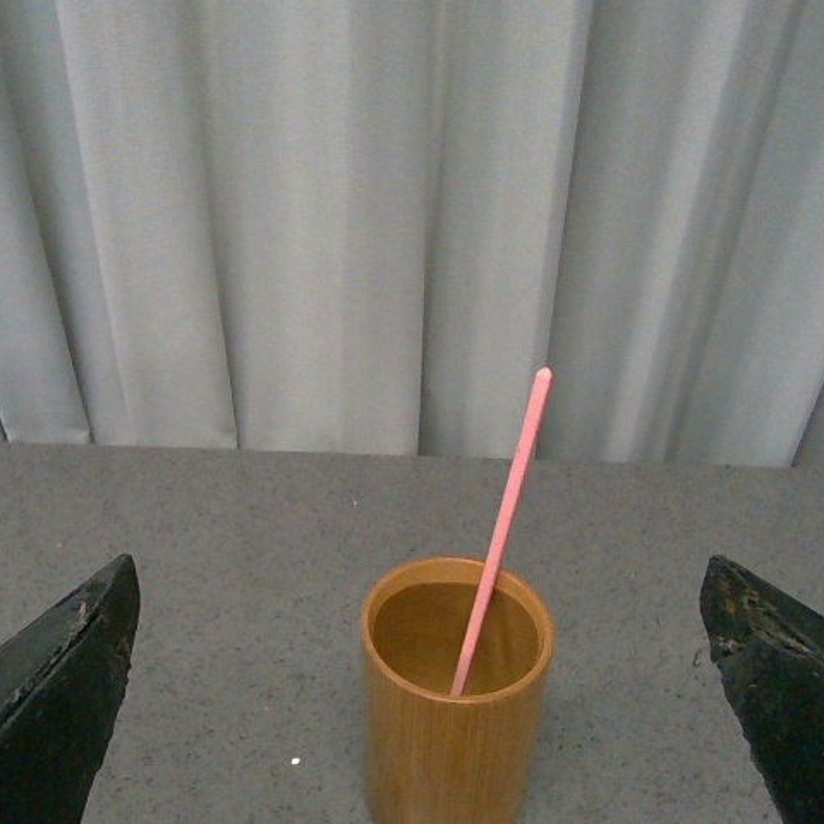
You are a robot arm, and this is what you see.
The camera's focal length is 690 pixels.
Operator: Should the hand be moved left or right to match up with the holder at (457, 723)?
Robot: right
Operator: Tell me the up/down offset of the holder at (457, 723) relative to the end effector's line of sight in the wrist image. (Unit: centimeters)
Robot: 17.1 down
Operator: Along the line the hand is pointing, how far ahead of the fingertips does the holder at (457, 723) lie, in centimeters? Leave out the unit.
Robot: 9.9
